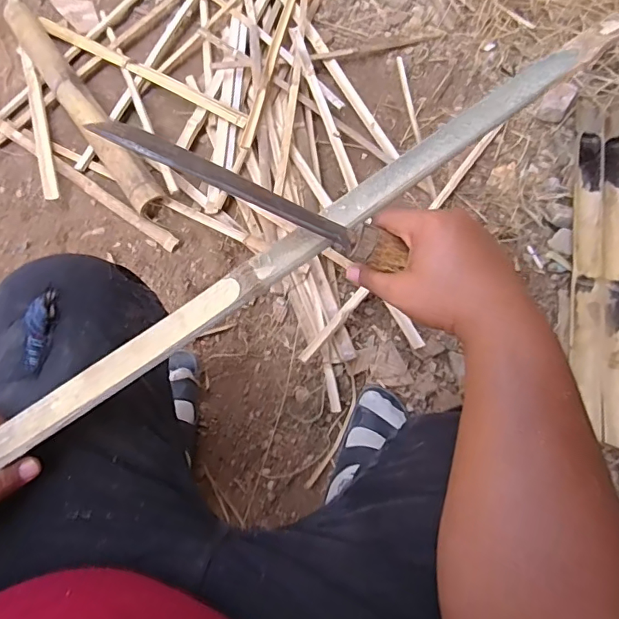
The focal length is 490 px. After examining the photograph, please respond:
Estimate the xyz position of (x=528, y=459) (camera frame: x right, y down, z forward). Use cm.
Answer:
(12.5, 8.4, 29.6)

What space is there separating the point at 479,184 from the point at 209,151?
59.8 centimetres

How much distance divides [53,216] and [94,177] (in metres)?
0.12

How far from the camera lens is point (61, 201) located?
0.98m

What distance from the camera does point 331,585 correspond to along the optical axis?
1.266 feet

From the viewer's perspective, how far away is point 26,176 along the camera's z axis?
1.00 metres

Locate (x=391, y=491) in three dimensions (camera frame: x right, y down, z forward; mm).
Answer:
(65, 142, 412)

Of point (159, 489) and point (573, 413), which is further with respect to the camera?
point (159, 489)

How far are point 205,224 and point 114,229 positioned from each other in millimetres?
189

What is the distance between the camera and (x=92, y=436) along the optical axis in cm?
43.1

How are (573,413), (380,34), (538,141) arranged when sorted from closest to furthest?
1. (573,413)
2. (538,141)
3. (380,34)

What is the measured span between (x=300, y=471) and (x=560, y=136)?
922 millimetres

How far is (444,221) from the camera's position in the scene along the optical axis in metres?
0.35

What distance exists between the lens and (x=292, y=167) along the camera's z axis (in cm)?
100.2

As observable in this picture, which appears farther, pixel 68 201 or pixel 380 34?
pixel 380 34

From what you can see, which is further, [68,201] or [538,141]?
[538,141]

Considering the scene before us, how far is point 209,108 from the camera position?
1.05m

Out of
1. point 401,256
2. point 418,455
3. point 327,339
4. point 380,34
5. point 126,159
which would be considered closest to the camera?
point 401,256

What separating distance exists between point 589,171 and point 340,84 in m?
0.58

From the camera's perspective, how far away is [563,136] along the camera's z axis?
42.88 inches

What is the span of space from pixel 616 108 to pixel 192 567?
1.22 metres

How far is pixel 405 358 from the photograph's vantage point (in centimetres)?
87.3

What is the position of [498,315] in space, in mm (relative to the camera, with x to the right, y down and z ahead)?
(123, 2, 326)
